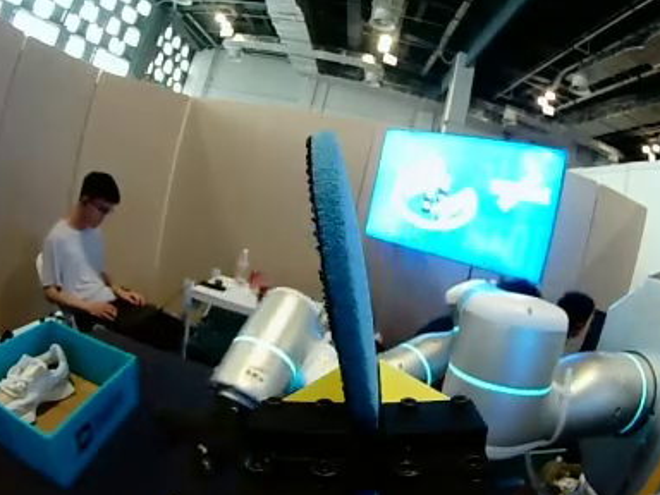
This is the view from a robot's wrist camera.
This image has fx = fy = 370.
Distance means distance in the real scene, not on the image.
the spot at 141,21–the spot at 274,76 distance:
3.1 meters
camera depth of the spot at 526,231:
1.5 meters
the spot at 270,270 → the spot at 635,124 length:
6.4 meters
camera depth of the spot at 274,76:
7.1 meters
